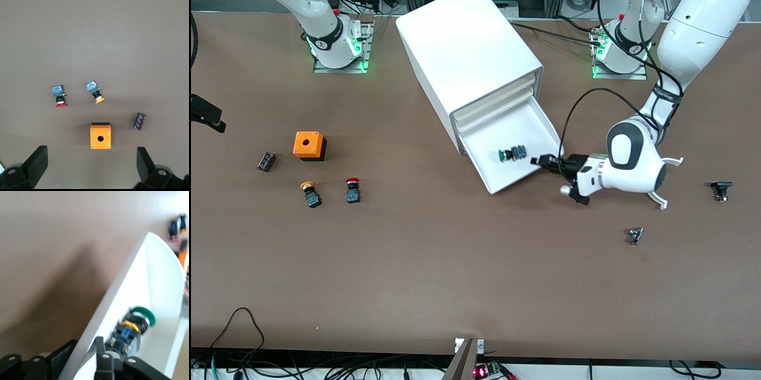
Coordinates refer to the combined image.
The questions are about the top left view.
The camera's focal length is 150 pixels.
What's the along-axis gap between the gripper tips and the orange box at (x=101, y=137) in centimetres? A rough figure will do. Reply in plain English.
Depth-wise, along the approach, the orange box at (x=101, y=137) lies in front of the fingers by 39 centimeters.
